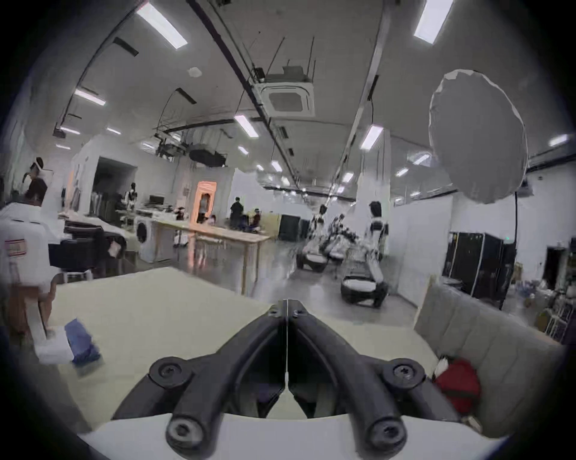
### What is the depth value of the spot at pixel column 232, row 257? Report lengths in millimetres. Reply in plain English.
The spot at pixel column 232, row 257 has a depth from the camera of 3935 millimetres.

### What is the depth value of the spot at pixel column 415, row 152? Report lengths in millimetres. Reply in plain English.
The spot at pixel column 415, row 152 has a depth from the camera of 5513 millimetres.

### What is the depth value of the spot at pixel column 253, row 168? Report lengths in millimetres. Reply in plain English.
The spot at pixel column 253, row 168 has a depth from the camera of 8408 millimetres.

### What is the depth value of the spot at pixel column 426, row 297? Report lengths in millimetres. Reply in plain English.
The spot at pixel column 426, row 297 has a depth from the camera of 781 millimetres.

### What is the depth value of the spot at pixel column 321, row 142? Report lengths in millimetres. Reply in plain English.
The spot at pixel column 321, row 142 has a depth from the camera of 7133 millimetres.

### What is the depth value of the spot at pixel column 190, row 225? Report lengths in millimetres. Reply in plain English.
The spot at pixel column 190, row 225 has a depth from the camera of 2334 millimetres.

